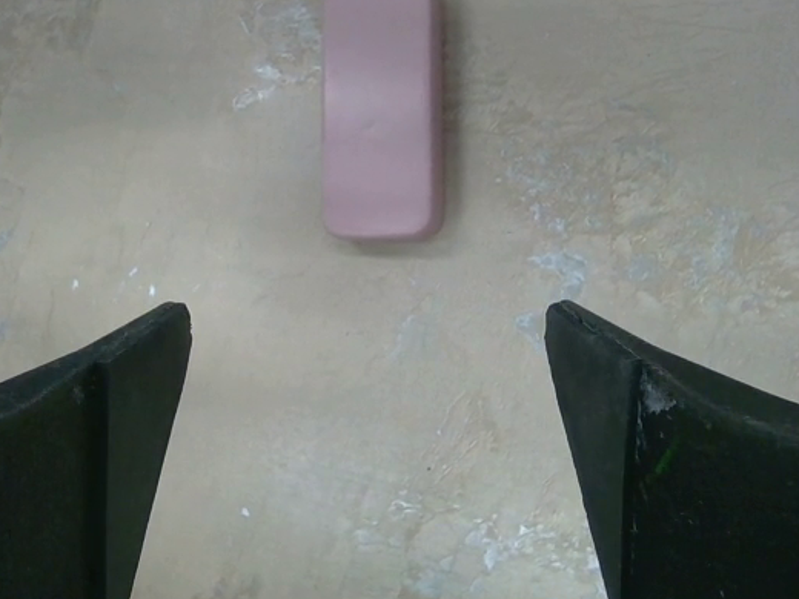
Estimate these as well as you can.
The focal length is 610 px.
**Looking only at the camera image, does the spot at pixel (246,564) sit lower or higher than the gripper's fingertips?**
lower

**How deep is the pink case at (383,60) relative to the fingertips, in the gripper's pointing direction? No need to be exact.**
22 centimeters

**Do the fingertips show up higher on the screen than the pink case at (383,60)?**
no

